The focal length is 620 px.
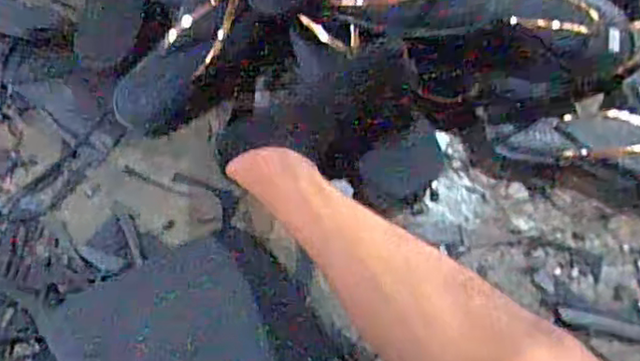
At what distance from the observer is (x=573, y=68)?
0.74 metres

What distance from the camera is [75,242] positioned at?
0.62 meters

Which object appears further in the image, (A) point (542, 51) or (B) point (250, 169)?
(A) point (542, 51)

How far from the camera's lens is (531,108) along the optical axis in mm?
743

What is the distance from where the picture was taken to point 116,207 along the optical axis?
0.64 meters

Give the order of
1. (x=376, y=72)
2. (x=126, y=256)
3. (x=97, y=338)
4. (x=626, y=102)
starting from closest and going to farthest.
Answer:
(x=97, y=338) → (x=126, y=256) → (x=376, y=72) → (x=626, y=102)

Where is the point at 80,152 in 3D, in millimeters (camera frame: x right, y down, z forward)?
(-268, -31, 658)

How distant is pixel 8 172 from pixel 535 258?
569 mm

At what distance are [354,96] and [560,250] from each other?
267 millimetres

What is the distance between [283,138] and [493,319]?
1.020 ft

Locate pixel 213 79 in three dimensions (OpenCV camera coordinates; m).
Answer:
(-0.120, -0.113, 0.673)

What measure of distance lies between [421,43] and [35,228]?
0.46 metres

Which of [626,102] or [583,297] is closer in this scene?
[583,297]

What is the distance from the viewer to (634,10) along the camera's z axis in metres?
0.81

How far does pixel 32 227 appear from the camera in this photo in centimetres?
61.6

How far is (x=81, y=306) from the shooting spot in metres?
0.58

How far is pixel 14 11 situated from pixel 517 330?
659 mm

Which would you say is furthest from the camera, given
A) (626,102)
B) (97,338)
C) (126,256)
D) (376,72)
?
(626,102)

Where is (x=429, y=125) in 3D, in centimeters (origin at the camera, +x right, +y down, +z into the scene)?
(11.8, -6.3, 71.5)

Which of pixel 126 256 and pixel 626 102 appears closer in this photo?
pixel 126 256

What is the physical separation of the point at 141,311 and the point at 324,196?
0.20 meters

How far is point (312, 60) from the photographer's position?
2.234ft

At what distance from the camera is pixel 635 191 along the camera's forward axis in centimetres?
72.9
